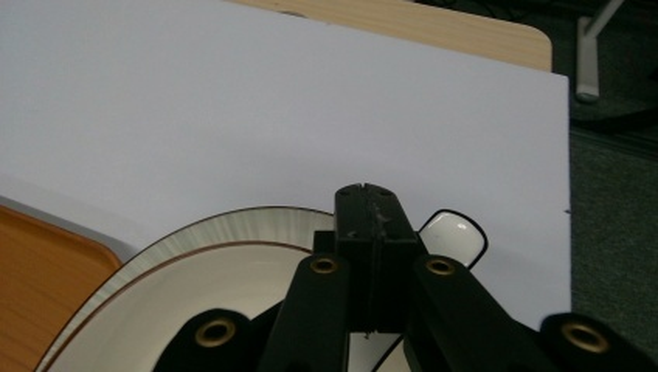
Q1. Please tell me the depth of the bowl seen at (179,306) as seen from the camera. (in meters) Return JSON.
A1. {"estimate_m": 0.110}

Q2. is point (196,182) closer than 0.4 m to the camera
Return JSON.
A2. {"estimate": true}

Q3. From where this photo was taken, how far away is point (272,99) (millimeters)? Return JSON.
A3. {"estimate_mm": 248}

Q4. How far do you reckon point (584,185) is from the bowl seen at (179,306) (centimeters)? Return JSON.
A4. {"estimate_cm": 128.9}

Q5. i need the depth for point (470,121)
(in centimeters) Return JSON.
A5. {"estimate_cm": 23.9}

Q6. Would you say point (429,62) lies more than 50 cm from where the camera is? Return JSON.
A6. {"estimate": false}

